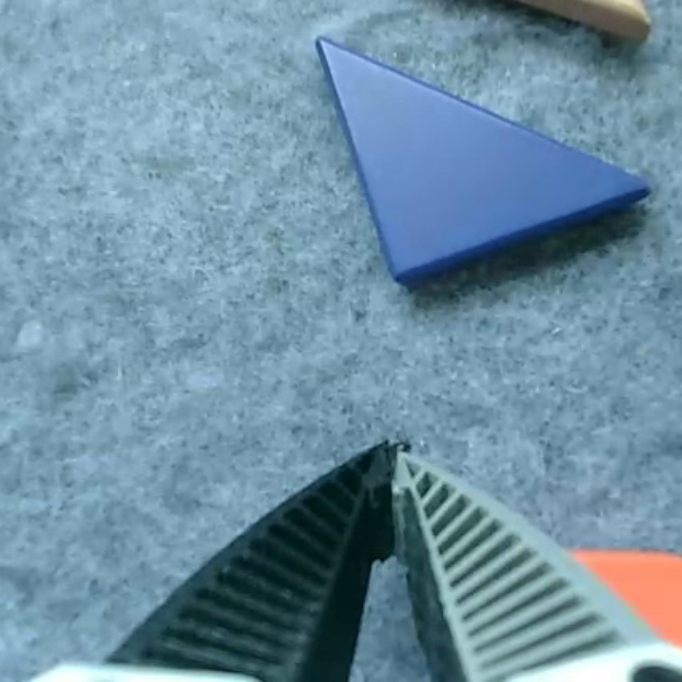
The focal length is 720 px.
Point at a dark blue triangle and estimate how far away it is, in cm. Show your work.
Location: (467, 169)
Edges: (408, 286), (485, 109)
Size in the image = √((485 − 408)² + (286 − 109)²) = 193 px
True size ≈ 3.3 cm
Distance from the camera = focal length × true size / size in the image = 720 × 3.3 / 193 = 12.3 cm
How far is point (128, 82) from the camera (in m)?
0.143
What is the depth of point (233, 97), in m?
0.140
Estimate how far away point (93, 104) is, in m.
0.144
